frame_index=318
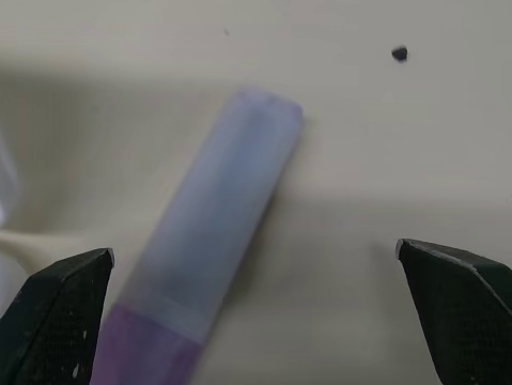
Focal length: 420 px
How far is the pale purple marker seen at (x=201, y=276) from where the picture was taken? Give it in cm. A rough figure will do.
Around 12 cm.
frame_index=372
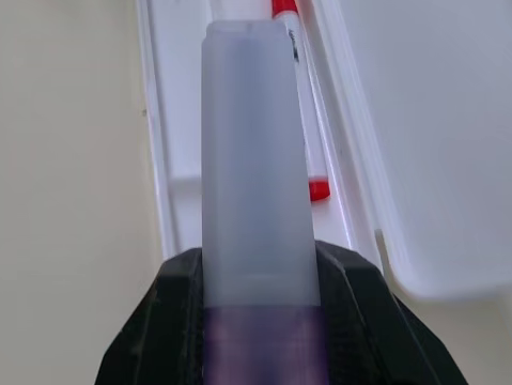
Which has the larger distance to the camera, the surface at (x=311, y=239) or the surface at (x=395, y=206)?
The surface at (x=395, y=206).
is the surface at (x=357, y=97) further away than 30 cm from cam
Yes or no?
No.
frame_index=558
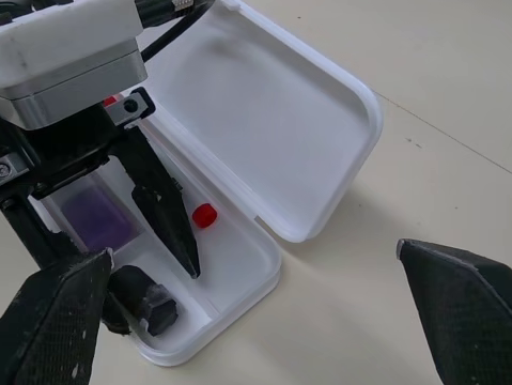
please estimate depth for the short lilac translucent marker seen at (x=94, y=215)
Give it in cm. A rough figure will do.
Around 24 cm.
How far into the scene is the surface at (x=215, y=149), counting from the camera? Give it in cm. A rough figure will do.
Around 26 cm.
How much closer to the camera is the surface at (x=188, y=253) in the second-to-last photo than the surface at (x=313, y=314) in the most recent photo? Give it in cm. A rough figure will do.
13 cm.
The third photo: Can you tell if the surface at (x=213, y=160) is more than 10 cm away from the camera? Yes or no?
Yes.
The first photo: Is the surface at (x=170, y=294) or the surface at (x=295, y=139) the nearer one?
The surface at (x=170, y=294).
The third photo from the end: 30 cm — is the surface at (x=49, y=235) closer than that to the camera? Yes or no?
Yes.
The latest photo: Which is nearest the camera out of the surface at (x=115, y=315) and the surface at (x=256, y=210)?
The surface at (x=115, y=315).
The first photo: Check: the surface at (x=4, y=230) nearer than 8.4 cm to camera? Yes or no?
No.
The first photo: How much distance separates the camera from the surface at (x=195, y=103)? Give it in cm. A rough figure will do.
Around 16 cm.
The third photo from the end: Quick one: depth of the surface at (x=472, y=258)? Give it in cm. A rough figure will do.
Around 8 cm.
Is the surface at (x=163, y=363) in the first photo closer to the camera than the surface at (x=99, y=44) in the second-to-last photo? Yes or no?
Yes.
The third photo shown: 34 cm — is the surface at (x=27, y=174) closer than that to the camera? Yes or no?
Yes.
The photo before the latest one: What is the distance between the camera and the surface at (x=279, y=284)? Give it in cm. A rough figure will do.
Around 9 cm.
